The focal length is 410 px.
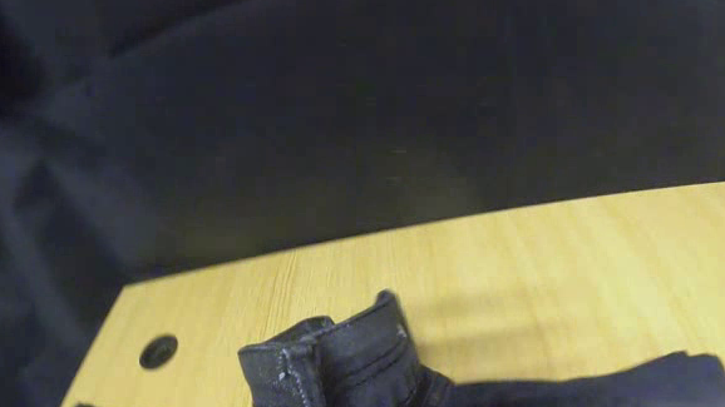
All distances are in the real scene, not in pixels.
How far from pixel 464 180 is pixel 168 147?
0.29 m

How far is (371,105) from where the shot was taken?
0.34 m

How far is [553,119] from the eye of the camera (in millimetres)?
340

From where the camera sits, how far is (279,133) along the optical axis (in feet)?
1.19

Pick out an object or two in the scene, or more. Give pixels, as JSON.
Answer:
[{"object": "light wooden table", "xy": [560, 251]}, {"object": "waistband", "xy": [310, 398]}]

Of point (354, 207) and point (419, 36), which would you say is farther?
point (354, 207)

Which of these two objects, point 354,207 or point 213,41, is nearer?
point 213,41

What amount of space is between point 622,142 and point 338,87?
11.23 inches

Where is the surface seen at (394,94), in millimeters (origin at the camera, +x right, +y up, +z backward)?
(30, 108, -337)

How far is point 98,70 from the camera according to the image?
0.976 feet

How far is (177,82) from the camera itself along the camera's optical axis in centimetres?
32.1

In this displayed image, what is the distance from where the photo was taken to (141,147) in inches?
13.89

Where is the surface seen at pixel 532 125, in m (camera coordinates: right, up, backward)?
(0.158, 0.089, -0.346)

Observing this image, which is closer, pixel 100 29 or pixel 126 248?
pixel 100 29

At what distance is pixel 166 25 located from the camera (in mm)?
288

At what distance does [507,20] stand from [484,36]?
0.03m

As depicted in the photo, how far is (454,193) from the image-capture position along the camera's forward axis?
0.40 m

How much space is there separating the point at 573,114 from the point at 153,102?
0.38 meters
